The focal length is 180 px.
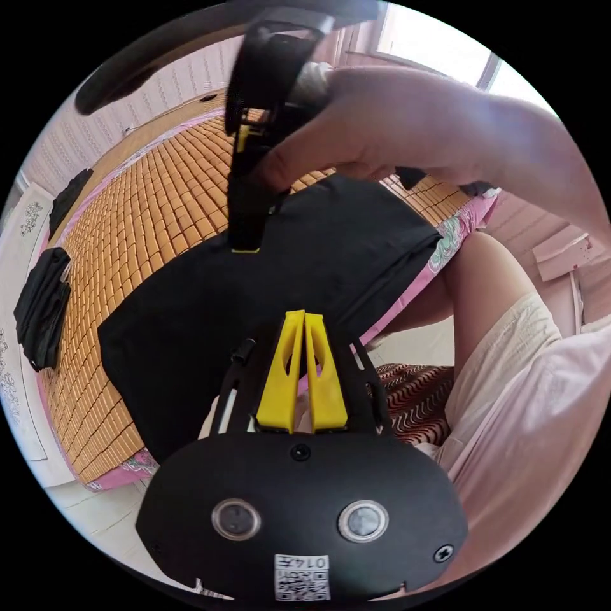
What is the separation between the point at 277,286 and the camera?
0.698 feet

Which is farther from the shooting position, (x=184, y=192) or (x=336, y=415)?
(x=184, y=192)

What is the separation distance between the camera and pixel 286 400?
6.6 centimetres

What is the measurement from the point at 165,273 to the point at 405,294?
1.171 feet

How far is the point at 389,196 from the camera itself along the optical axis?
25.4 cm

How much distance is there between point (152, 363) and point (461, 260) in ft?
1.84

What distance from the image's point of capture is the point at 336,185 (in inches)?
9.99

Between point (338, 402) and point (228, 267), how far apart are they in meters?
0.21

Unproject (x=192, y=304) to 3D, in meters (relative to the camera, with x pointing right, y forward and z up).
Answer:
(-0.145, 0.200, 0.009)

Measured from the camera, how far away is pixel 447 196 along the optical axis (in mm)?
296

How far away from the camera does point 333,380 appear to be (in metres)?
0.07

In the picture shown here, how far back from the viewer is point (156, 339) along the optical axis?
184 mm

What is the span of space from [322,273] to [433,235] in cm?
19.9

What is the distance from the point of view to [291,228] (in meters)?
0.23

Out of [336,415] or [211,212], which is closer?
[336,415]

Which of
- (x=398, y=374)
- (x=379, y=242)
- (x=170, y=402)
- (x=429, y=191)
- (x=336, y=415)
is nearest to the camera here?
(x=336, y=415)

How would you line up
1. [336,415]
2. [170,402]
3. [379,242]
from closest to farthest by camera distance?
[336,415], [170,402], [379,242]

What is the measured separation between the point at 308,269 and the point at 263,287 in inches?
2.34

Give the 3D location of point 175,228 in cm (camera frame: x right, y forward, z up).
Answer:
(-22.5, 23.6, 14.2)

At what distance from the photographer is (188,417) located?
0.17 metres

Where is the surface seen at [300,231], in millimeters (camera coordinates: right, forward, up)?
(-10, 232, 110)

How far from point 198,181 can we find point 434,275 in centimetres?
50.9

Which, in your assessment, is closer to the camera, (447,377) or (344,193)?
(344,193)
